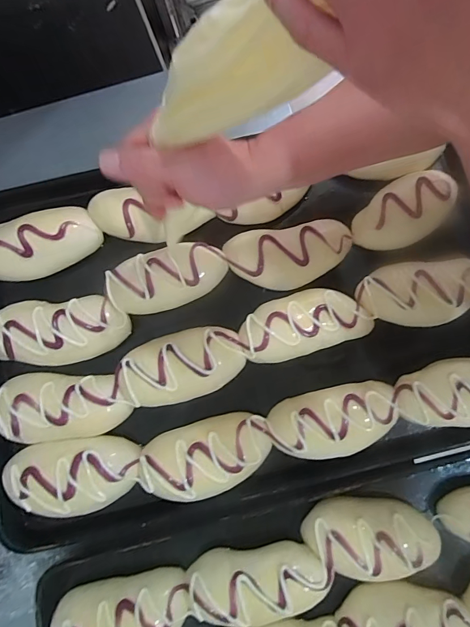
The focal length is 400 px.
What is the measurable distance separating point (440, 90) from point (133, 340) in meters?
0.402

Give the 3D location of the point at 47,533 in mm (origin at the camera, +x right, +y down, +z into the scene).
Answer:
(-190, 226, 458)

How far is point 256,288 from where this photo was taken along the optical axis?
0.472m

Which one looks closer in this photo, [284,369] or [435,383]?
[435,383]

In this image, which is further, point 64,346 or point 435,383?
point 64,346

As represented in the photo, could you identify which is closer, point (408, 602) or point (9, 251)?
point (408, 602)

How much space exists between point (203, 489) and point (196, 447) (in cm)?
4.4

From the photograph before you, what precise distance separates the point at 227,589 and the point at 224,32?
1.526 ft

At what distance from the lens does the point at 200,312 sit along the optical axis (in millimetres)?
472

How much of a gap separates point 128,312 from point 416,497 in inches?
15.18

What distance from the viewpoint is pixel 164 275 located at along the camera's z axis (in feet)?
1.477

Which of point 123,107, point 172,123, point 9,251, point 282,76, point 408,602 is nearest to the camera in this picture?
point 282,76

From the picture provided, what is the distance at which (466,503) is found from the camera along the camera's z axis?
15.73 inches

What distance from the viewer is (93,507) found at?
0.451 metres

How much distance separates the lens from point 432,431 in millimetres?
430

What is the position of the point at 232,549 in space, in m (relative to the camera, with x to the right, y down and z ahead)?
(0.002, 0.250, 0.447)

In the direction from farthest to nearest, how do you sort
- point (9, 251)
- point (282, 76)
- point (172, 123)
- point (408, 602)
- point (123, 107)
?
point (123, 107) > point (9, 251) > point (408, 602) > point (172, 123) > point (282, 76)

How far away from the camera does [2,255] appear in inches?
18.81

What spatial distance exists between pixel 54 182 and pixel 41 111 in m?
0.114

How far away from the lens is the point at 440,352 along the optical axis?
0.451 meters

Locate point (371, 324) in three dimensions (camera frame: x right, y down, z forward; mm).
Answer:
(161, 11, 444)

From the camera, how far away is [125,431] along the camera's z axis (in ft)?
1.547

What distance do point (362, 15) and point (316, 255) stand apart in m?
0.301
